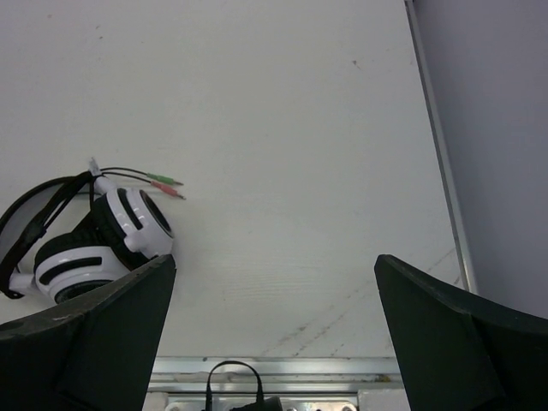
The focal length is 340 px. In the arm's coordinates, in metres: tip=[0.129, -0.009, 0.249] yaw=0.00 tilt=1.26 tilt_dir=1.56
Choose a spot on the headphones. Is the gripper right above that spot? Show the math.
Headphones: pixel (92, 241)
Going straight down, the gripper lands at: (273, 320)
Offset right in the picture ≈ -0.177 m
Offset up in the picture ≈ 0.066 m
Picture right, in the arm's axes = (cos(yaw), sin(yaw)) = (cos(0.00), sin(0.00)) = (1.000, 0.000)
Picture up, in the arm's axes = (-sin(yaw), cos(yaw)) = (0.000, 1.000)
Move = offset right × picture right + offset up × picture up = -0.177 × (1.000, 0.000) + 0.066 × (0.000, 1.000) = (-0.177, 0.066) m
New position = tip + move = (0.129, -0.009) + (-0.177, 0.066) = (-0.048, 0.057) m
Length of the move = √((-0.177)² + 0.066²) = 0.189 m
Lined up (within 0.02 m)? 0.189 ≥ 0.02, so no
